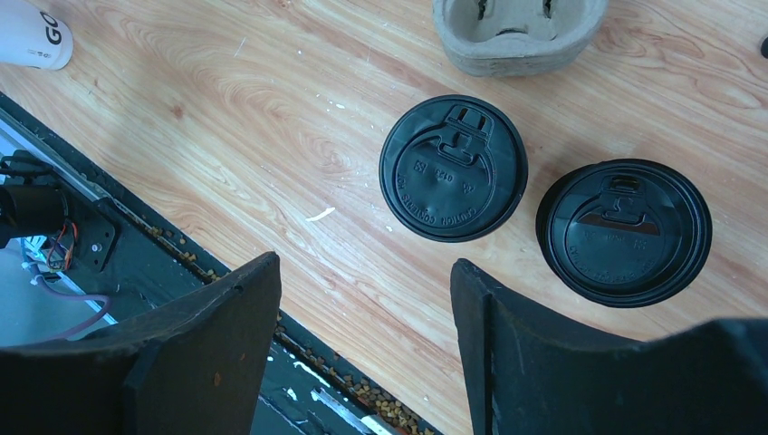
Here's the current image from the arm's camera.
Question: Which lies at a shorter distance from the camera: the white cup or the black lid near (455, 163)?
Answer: the black lid

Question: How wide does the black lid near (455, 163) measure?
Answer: 8.6 centimetres

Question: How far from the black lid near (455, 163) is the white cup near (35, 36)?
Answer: 50.1 centimetres

